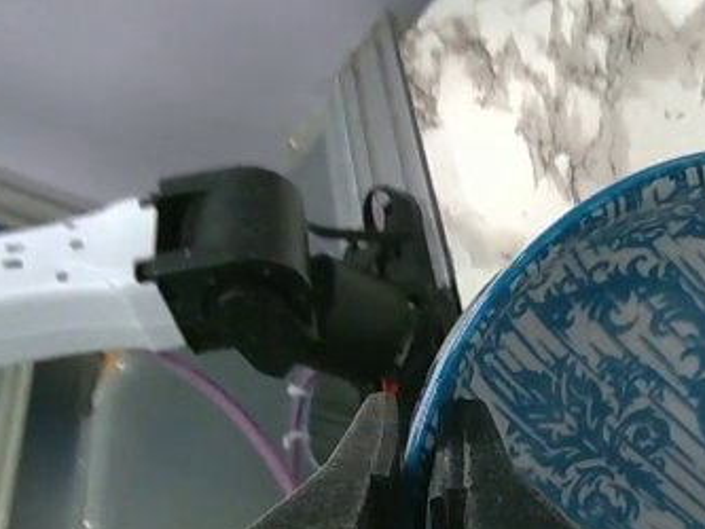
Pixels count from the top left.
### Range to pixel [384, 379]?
It's about 46.2 cm away.

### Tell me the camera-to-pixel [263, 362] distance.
Estimated at 42.8 cm.

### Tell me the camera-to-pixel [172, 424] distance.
The depth is 75.1 cm.

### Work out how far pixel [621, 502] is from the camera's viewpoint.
The depth is 15.0 cm.

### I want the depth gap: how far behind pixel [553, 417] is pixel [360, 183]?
About 45.2 cm.

